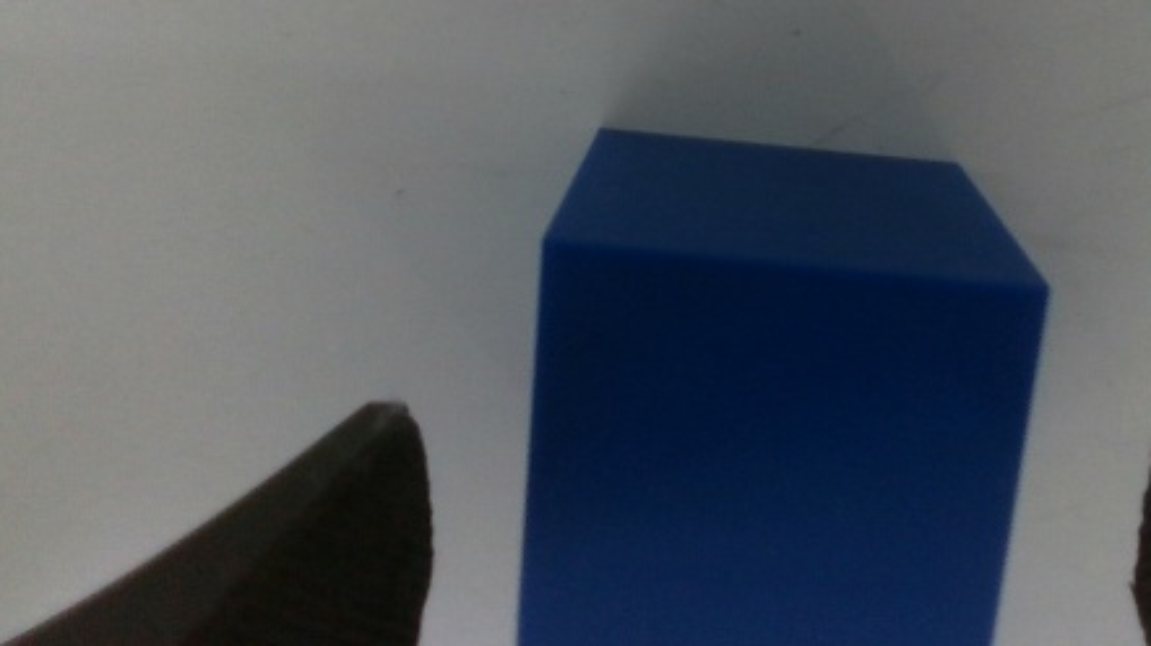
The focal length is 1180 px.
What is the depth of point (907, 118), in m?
0.16
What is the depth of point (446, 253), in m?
0.16
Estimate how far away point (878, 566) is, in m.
0.12
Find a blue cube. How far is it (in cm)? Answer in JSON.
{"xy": [795, 293], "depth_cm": 11.4}
